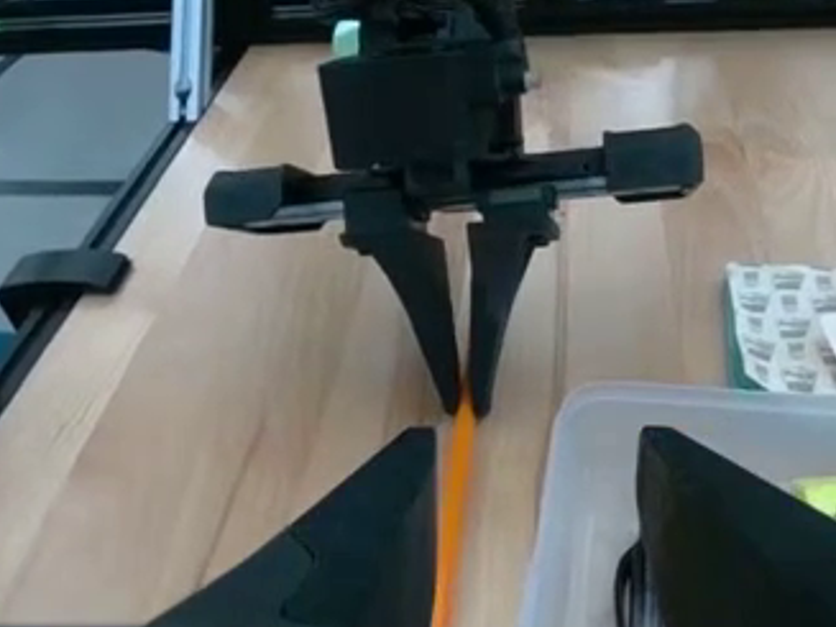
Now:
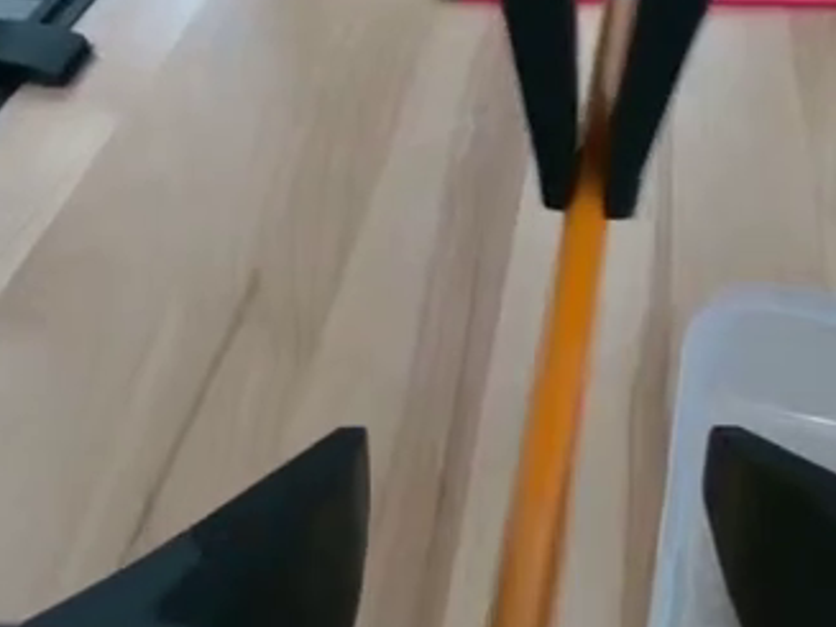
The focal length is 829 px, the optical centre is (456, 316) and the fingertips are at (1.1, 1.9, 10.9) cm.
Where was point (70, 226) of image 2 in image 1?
[125, 399]
